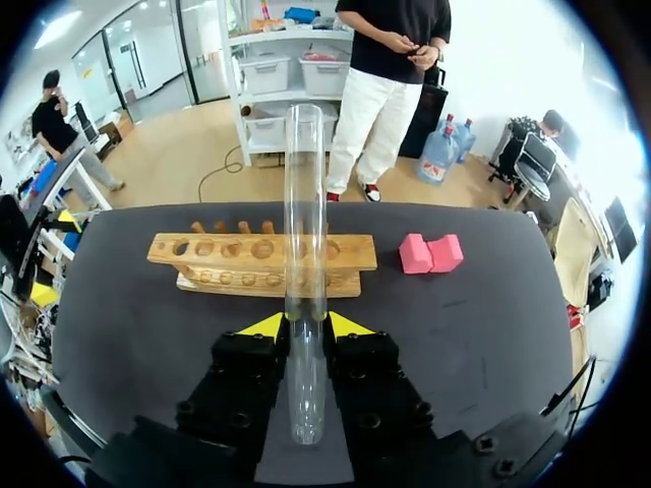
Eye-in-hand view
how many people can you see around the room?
there are three people, two standing and one sitting off to the right.

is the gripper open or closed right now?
closed around a clear tube

What's the camera depth reading for the spot at x=263, y=123 (cm)?
It's about 128.8cm away.

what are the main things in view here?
there's a clear test tube, a wooden test tube rack, a pink notched shape, a dark table, and people, shelves with bins and water jugs in the background.

Depth reading at the pink notched block near x=425, y=254 (cm)?
Estimated at 25.2cm.

Where along the depth axis is the spot at x=445, y=140, counting from the camera (cm)?
About 120.1cm.

